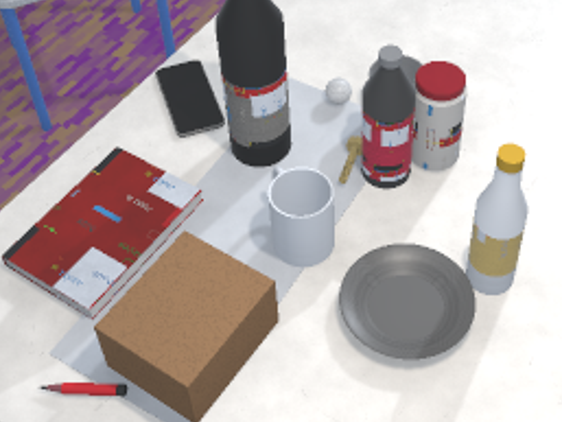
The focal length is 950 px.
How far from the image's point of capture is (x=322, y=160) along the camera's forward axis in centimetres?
134.9

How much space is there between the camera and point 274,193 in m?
1.209

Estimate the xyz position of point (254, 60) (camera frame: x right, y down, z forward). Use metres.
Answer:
(-0.033, -0.190, 1.187)

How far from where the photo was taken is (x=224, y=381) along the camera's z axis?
44.17 inches

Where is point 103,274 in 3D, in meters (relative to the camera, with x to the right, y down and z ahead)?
(-0.223, 0.079, 1.220)

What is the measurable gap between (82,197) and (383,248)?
0.414 metres

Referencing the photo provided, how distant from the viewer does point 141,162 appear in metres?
1.335

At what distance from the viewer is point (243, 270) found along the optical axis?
1132mm

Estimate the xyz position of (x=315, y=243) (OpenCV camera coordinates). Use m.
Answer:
(0.044, 0.040, 1.203)

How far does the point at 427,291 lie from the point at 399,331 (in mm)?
68

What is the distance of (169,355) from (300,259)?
235mm

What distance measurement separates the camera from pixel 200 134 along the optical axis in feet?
4.575

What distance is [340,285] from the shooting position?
1218 millimetres

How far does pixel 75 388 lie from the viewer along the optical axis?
113.3cm

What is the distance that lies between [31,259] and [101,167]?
0.552 feet

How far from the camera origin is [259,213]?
129.6 cm
